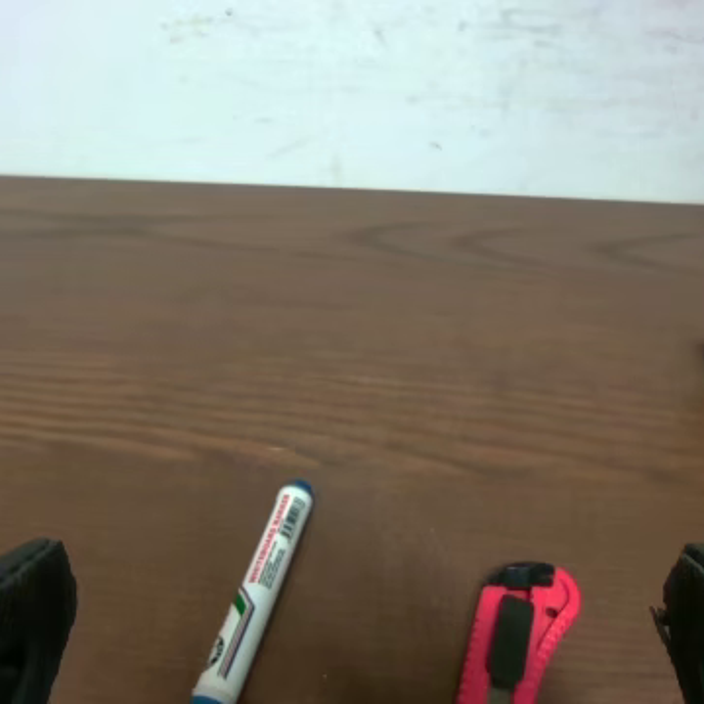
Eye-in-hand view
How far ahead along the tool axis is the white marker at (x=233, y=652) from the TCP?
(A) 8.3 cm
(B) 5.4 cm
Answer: (A)
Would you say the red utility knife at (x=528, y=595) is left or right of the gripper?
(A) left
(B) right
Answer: (B)
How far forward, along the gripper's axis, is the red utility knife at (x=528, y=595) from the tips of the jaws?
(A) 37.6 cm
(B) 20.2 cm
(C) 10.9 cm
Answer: (C)
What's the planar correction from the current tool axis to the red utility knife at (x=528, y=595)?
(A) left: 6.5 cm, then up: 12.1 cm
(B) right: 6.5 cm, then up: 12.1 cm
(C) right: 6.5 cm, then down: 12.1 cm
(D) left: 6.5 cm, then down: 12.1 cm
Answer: (C)
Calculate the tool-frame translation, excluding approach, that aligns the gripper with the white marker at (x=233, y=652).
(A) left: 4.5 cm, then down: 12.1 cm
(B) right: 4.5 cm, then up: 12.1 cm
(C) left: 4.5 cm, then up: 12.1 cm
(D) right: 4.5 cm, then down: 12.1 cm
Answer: (A)
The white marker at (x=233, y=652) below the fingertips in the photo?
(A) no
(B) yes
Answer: (B)
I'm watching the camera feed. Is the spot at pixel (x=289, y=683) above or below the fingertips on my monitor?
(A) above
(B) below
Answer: (B)
